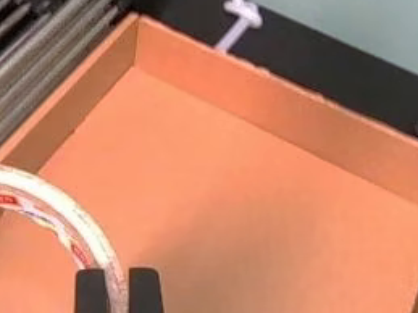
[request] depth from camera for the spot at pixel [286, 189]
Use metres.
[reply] roughly 0.352 m
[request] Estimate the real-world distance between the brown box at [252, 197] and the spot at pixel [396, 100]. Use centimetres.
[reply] roughly 12.4 cm
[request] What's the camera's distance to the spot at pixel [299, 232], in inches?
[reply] roughly 13.3 in
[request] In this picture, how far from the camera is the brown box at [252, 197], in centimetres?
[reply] roughly 34.5 cm
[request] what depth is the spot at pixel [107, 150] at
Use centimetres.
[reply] roughly 34.6 cm
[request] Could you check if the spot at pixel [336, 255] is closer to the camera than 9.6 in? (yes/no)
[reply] no
